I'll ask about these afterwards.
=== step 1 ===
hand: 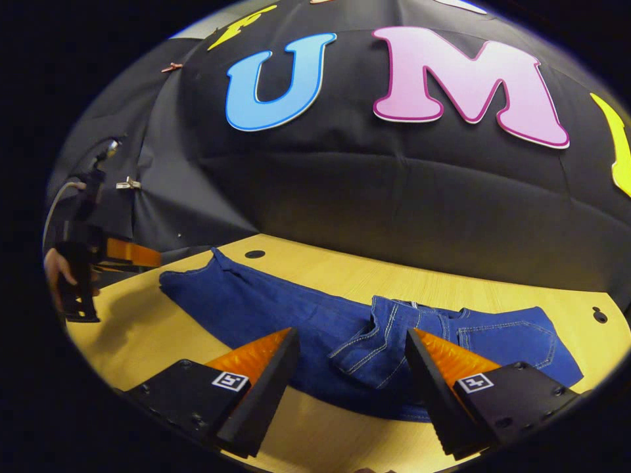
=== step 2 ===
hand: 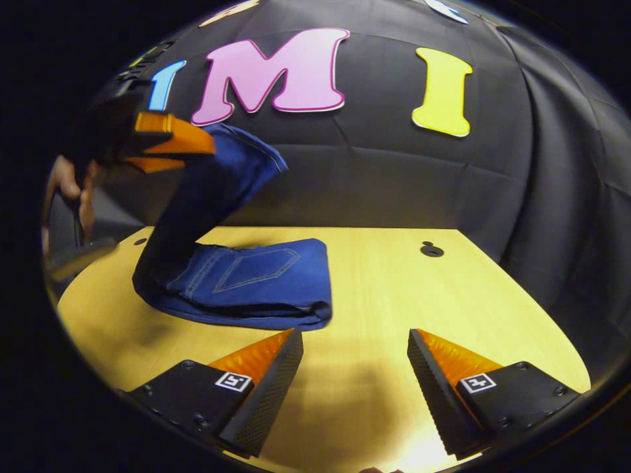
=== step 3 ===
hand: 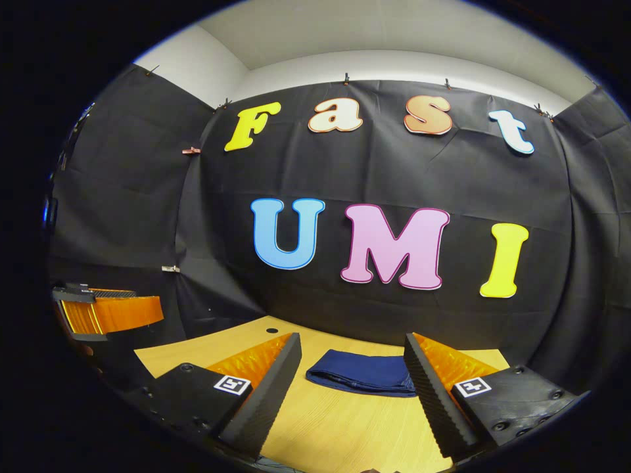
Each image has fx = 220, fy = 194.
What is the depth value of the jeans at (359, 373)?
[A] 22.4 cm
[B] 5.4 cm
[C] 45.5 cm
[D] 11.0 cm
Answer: [C]
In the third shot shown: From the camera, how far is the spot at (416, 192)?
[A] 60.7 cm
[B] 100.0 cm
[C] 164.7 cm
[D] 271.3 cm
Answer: [A]
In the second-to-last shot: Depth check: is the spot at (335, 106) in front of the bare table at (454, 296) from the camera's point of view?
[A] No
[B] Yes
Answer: [A]
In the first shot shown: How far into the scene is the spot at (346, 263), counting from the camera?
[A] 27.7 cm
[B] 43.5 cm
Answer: [B]
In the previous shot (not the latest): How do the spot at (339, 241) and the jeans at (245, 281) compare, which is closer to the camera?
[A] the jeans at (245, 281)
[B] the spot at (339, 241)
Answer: [A]
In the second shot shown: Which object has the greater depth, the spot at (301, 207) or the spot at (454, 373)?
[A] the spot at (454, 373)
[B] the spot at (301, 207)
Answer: [B]
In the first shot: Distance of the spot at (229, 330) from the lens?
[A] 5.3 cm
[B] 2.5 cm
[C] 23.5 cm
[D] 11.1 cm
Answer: [C]
